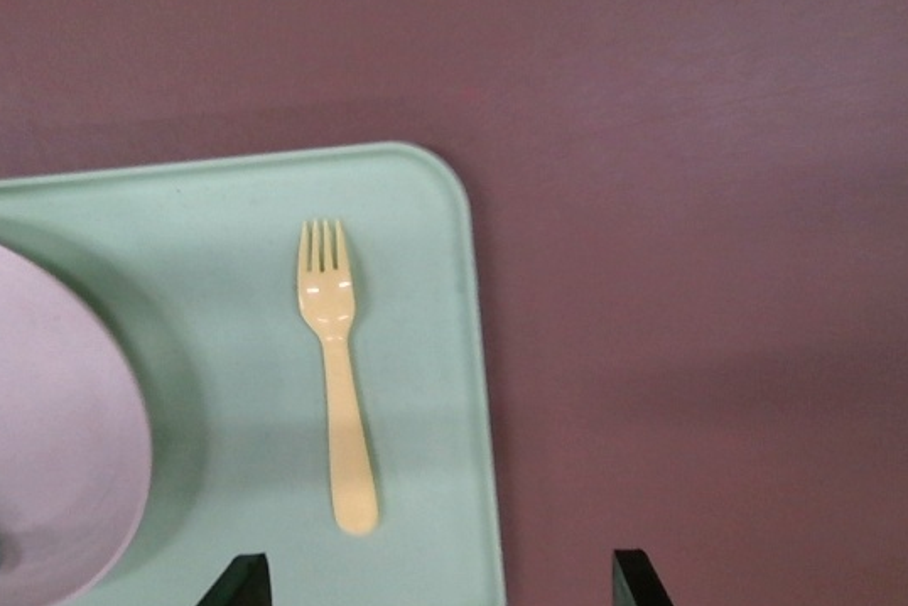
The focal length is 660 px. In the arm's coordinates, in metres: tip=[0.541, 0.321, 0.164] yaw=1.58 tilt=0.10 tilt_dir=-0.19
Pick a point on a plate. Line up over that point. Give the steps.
Plate: pixel (43, 431)
Where the gripper would land: (466, 386)
Offset right in the image: about -0.207 m
Offset up in the image: about -0.020 m
Image right, in the arm's axes = (cos(yaw), sin(yaw)) = (cos(1.58), sin(1.58)) = (-0.009, 1.000)
Image up, in the arm's axes = (-sin(yaw), cos(yaw)) = (-1.000, -0.009)
Move = offset right * image right + offset up * image up = -0.207 * (-0.009, 1.000) + (-0.020) * (-1.000, -0.009) = (0.022, -0.207) m
Target = tip + move = (0.541, 0.321) + (0.022, -0.207) = (0.563, 0.114) m
Distance to move = sqrt(0.022^2 + (-0.207)^2) = 0.208 m
Lined up already (within 0.02 m)? 0.208 >= 0.02, so no
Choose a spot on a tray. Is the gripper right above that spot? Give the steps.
Tray: pixel (245, 380)
Where the gripper would land: (466, 386)
Offset right in the image: about -0.106 m
Offset up in the image: about 0.004 m
Image right, in the arm's axes = (cos(yaw), sin(yaw)) = (cos(1.58), sin(1.58)) = (-0.009, 1.000)
Image up, in the arm's axes = (-sin(yaw), cos(yaw)) = (-1.000, -0.009)
Move = offset right * image right + offset up * image up = -0.106 * (-0.009, 1.000) + 0.004 * (-1.000, -0.009) = (-0.003, -0.106) m
Target = tip + move = (0.541, 0.321) + (-0.003, -0.106) = (0.538, 0.215) m
Distance to move = sqrt((-0.003)^2 + (-0.106)^2) = 0.106 m
Lined up (within 0.02 m)? 0.106 >= 0.02, so no
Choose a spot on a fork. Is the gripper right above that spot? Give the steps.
Fork: pixel (338, 380)
Where the gripper would land: (466, 386)
Offset right in the image: about -0.060 m
Offset up in the image: about 0.005 m
Image right, in the arm's axes = (cos(yaw), sin(yaw)) = (cos(1.58), sin(1.58)) = (-0.009, 1.000)
Image up, in the arm's axes = (-sin(yaw), cos(yaw)) = (-1.000, -0.009)
Move = offset right * image right + offset up * image up = -0.060 * (-0.009, 1.000) + 0.005 * (-1.000, -0.009) = (-0.004, -0.060) m
Target = tip + move = (0.541, 0.321) + (-0.004, -0.060) = (0.537, 0.261) m
Distance to move = sqrt((-0.004)^2 + (-0.060)^2) = 0.060 m
Lined up (within 0.02 m)? 0.060 >= 0.02, so no
